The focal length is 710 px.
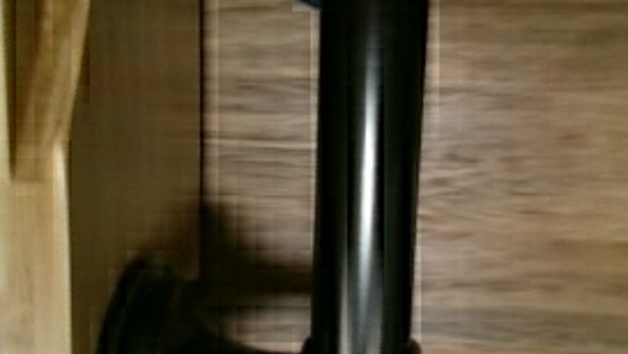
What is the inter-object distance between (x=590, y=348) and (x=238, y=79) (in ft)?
0.43

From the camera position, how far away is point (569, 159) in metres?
0.20

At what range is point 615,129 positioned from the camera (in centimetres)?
19.8

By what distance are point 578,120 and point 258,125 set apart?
0.303ft

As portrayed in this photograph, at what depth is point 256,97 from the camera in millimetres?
208

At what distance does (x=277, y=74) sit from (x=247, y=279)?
62mm

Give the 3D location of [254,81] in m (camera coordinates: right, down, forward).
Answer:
(-0.017, -0.028, 0.208)

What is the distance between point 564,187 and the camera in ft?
0.66

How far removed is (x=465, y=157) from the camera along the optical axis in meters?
0.20

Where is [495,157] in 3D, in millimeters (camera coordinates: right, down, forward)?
(53, -6, 203)

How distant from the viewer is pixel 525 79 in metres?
0.20

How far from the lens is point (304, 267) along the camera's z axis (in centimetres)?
21.3

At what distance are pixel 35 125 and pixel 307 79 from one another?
9.0 cm

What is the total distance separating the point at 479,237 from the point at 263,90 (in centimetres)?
7.7

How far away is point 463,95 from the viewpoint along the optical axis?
7.93 inches

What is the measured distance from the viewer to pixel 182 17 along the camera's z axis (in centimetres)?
19.0

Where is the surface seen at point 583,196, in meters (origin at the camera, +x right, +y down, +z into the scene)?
(0.078, 0.006, 0.202)

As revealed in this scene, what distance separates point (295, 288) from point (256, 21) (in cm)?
7.9
